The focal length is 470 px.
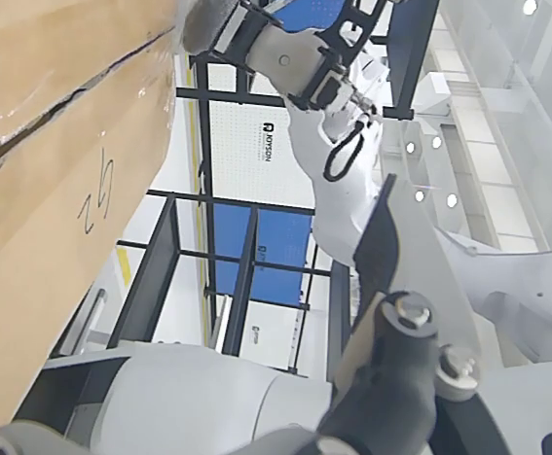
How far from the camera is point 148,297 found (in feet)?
5.291

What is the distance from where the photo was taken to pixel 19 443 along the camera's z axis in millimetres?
59

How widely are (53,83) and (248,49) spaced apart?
0.229 m

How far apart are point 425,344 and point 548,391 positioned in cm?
48.3

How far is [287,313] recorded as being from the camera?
164.97 inches

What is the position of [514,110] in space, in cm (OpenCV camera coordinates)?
(260.5, -131.1, 568.5)

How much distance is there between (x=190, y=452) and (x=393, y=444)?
0.499 m

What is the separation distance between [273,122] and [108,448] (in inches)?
112.21

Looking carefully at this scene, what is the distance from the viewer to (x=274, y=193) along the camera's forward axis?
141.85 inches

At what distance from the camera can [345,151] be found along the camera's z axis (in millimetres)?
455

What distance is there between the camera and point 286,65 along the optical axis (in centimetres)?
36.5

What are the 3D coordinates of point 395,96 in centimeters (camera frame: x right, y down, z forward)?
(25.2, -27.8, 104.1)

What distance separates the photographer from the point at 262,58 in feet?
1.211

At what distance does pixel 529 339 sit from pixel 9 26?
0.660 meters

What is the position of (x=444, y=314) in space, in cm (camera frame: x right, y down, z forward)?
(3.0, 1.6, 9.8)

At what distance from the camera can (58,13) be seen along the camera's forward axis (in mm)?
161

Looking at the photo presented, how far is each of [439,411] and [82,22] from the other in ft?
0.615

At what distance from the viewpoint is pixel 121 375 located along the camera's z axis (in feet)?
1.964
